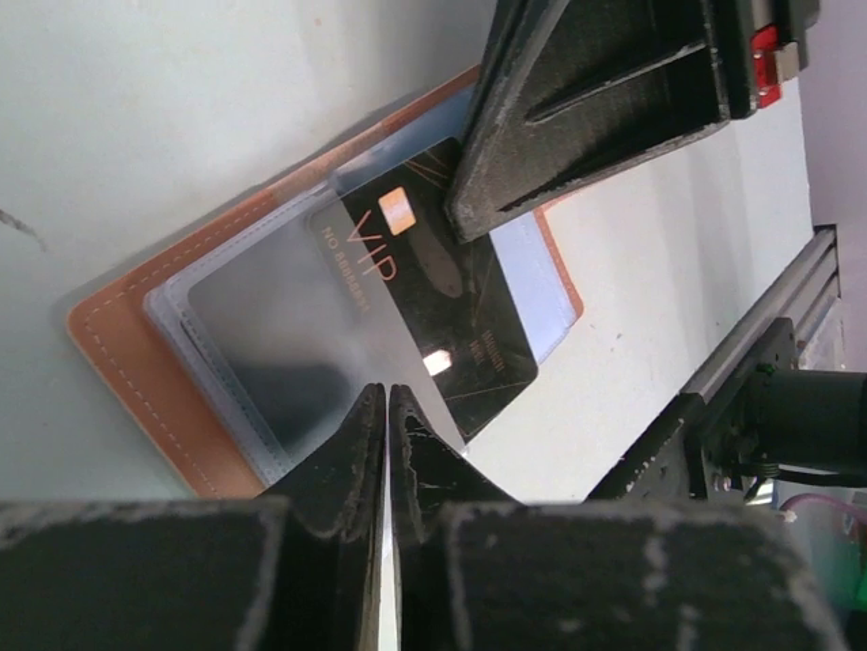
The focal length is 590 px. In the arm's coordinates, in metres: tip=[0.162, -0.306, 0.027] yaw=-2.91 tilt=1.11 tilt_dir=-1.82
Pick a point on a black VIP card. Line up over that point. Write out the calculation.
Black VIP card: pixel (443, 277)
Going straight down, the gripper lands at: (336, 393)
Error right in the picture ≈ 0.026 m
Error up in the picture ≈ 0.034 m
Picture right, in the arm's axes = (cos(yaw), sin(yaw)) = (cos(-2.91), sin(-2.91)) = (-0.973, -0.230)
Picture up, in the arm's axes = (-sin(yaw), cos(yaw)) = (0.230, -0.973)
Move = error right × picture right + error up × picture up = 0.026 × (-0.973, -0.230) + 0.034 × (0.230, -0.973) = (-0.017, -0.039) m
New position = tip + move = (0.162, -0.306) + (-0.017, -0.039) = (0.145, -0.345) m
Length of the move = √((-0.017)² + (-0.039)²) = 0.043 m
Lined up to begin with (within 0.02 m)? 0.043 ≥ 0.02, so no
